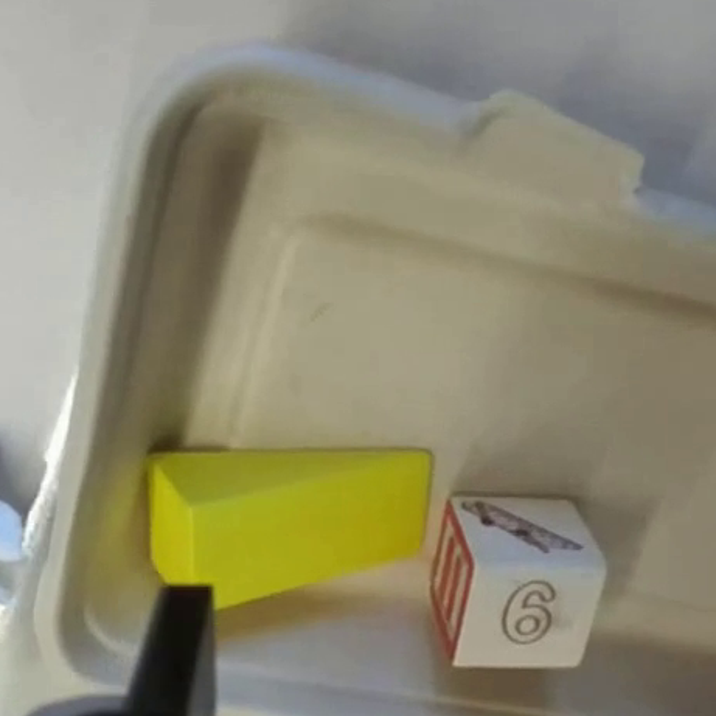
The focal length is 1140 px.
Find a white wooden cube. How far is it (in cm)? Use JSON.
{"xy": [519, 563], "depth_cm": 24.5}
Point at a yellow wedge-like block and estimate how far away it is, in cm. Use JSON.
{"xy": [271, 521], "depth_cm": 24.8}
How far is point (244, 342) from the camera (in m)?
0.248
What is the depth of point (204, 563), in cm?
24.4
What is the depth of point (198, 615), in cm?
14.6
